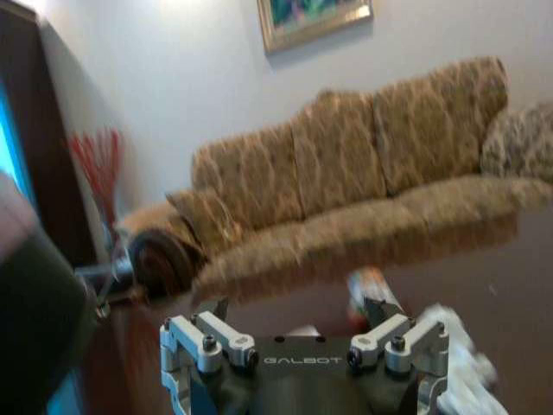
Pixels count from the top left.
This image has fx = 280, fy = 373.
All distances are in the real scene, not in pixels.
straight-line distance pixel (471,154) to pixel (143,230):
180 centimetres
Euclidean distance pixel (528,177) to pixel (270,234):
122 centimetres
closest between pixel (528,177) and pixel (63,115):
Pixel (528,177)
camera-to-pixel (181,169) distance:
223 centimetres
